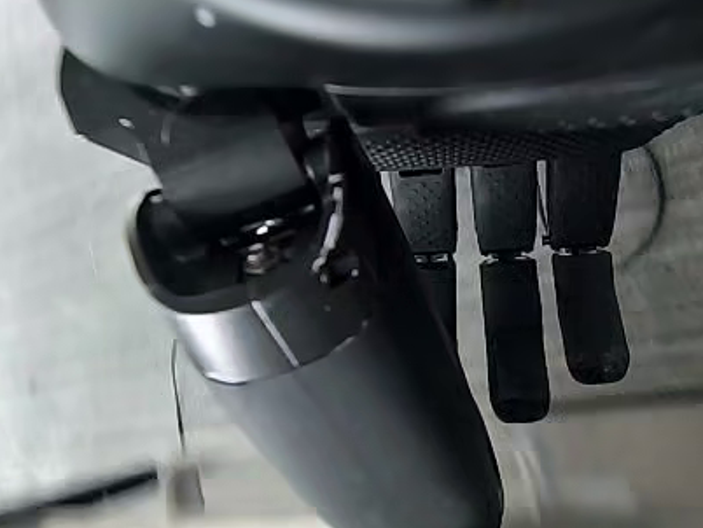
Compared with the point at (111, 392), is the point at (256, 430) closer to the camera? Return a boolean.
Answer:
True
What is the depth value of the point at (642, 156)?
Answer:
57.4 cm
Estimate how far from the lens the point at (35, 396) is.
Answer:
122.5 cm
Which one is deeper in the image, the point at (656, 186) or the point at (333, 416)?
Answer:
The point at (656, 186)
